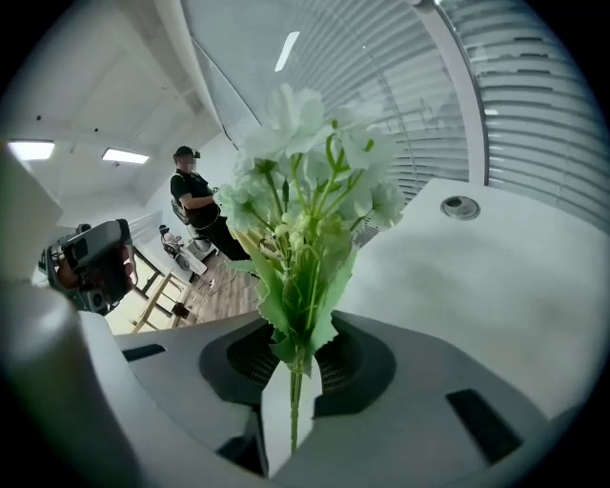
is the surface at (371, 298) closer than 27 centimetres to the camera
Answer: Yes.
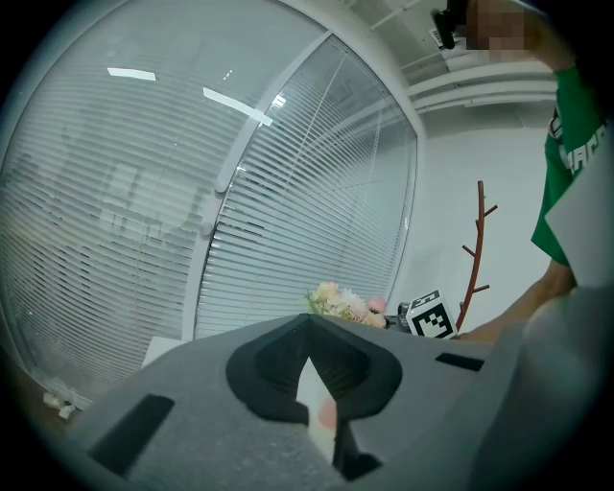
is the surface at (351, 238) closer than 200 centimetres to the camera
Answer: Yes.
